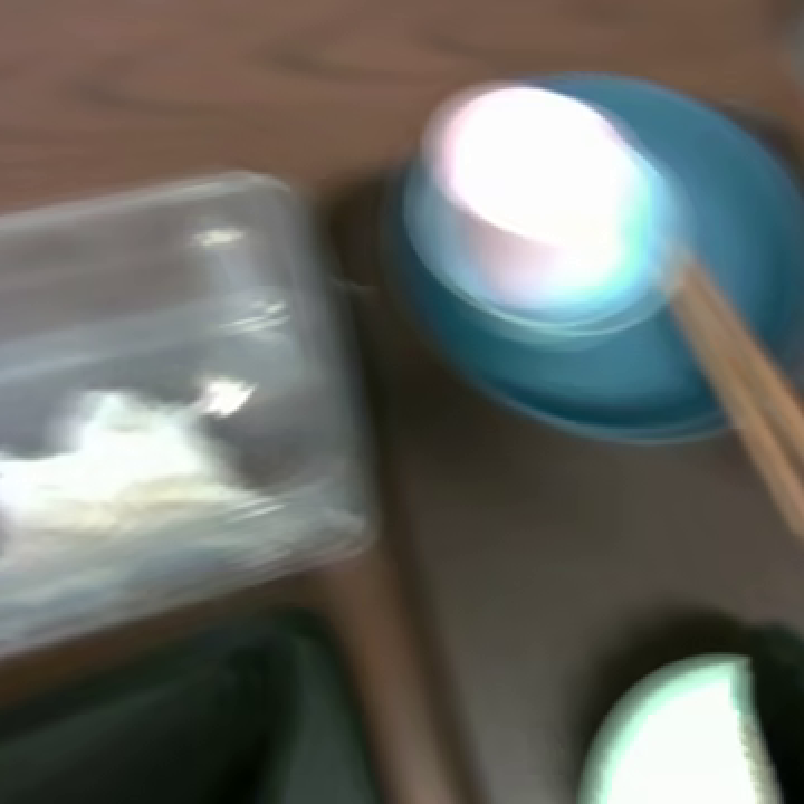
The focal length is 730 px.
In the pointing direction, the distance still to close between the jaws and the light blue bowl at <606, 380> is 26.9cm.
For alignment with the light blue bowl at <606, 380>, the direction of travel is right.
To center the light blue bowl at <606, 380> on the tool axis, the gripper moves 4.9cm to the right and 8.1cm down.
